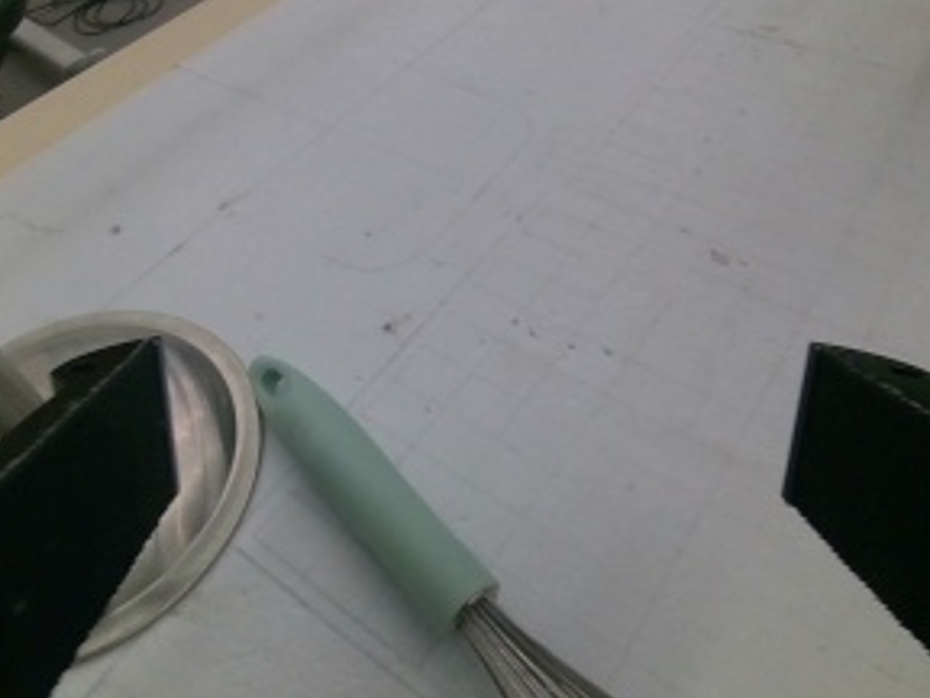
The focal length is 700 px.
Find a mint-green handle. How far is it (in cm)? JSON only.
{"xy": [437, 570], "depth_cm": 20.5}
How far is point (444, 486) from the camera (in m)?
0.245
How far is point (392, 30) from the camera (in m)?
0.447
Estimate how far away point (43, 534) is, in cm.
6.8
